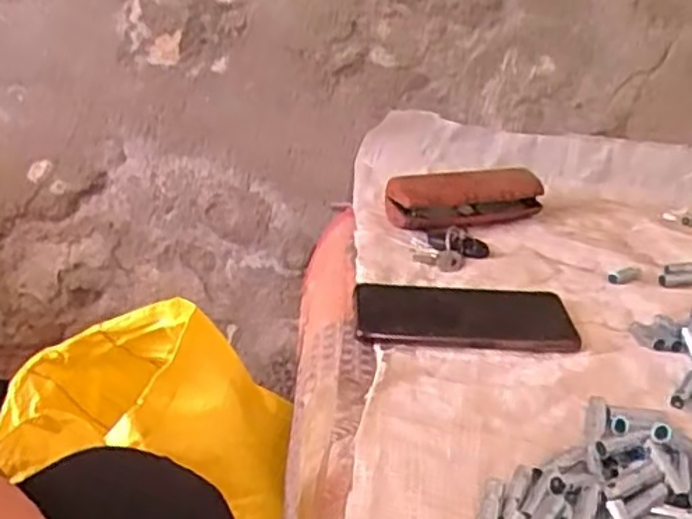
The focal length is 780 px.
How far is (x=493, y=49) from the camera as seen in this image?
2.556 feet

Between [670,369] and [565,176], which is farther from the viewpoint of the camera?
[565,176]

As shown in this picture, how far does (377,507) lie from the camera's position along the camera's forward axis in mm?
388

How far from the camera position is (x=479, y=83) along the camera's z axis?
0.79 m

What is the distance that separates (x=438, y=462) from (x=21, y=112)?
61.3 centimetres

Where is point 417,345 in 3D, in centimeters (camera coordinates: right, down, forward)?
(5.2, 6.2, 56.6)

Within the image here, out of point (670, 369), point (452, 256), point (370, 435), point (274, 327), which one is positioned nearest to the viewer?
point (370, 435)

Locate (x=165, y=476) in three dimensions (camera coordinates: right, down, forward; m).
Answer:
(-0.094, 0.113, 0.409)

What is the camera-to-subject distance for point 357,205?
2.697 feet

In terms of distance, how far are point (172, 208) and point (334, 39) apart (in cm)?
26.0

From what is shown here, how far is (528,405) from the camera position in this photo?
490 millimetres

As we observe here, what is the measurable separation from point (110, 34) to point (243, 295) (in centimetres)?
31.9

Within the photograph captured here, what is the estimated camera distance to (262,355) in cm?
94.7

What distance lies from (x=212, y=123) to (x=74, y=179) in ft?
0.54

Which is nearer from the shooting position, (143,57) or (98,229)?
(143,57)

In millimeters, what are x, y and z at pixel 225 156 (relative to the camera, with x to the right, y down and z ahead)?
(-130, -110, 845)

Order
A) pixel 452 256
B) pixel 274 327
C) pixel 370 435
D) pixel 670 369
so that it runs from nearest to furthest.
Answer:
1. pixel 370 435
2. pixel 670 369
3. pixel 452 256
4. pixel 274 327

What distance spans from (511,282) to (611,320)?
0.09 meters

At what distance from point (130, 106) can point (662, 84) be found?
1.806 ft

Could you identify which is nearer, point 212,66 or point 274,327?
point 212,66

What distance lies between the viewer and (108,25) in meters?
0.78

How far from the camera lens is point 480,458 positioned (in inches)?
17.26

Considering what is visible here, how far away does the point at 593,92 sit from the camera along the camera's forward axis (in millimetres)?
807
